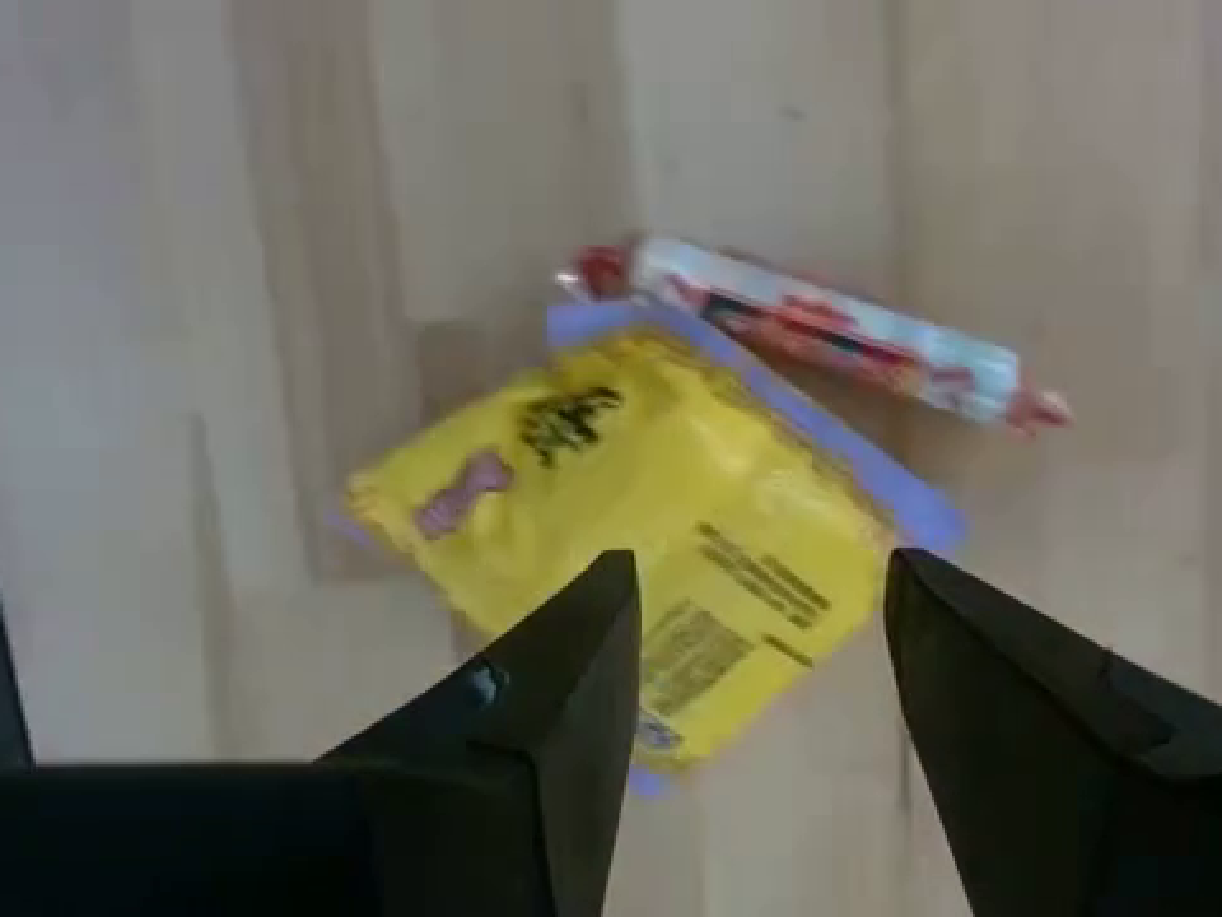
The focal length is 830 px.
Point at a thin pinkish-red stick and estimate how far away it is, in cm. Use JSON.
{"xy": [826, 332], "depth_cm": 12.7}
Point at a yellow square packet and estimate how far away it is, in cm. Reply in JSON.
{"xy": [632, 531], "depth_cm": 12.9}
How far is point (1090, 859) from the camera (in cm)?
6.6
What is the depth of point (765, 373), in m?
0.130
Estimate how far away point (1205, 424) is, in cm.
13.2
